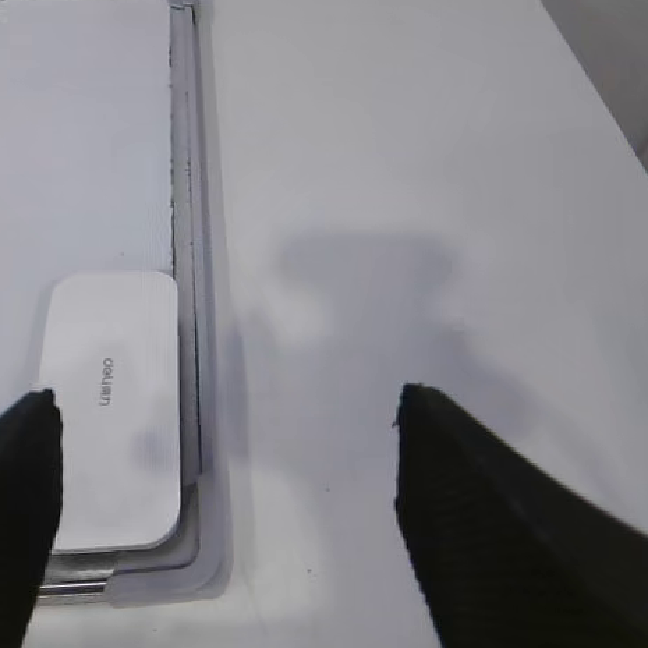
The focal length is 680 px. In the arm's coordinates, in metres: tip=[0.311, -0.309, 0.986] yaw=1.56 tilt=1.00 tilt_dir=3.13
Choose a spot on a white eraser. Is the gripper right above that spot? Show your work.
White eraser: at (113, 404)
Spot straight below the gripper: (221, 603)
Error right in the image ≈ -0.044 m
Error up in the image ≈ 0.071 m
Image right, in the arm's axes = (cos(yaw), sin(yaw)) = (cos(1.56), sin(1.56)) = (0.011, 1.000)
Image up, in the arm's axes = (-sin(yaw), cos(yaw)) = (-1.000, 0.011)
Move = error right × image right + error up × image up = -0.044 × (0.011, 1.000) + 0.071 × (-1.000, 0.011) = (-0.071, -0.043) m
Target = tip + move = (0.311, -0.309) + (-0.071, -0.043) = (0.240, -0.352) m
Distance to move = √((-0.071)² + (-0.043)²) = 0.083 m
Lined up (within 0.02 m)? 0.083 ≥ 0.02, so no
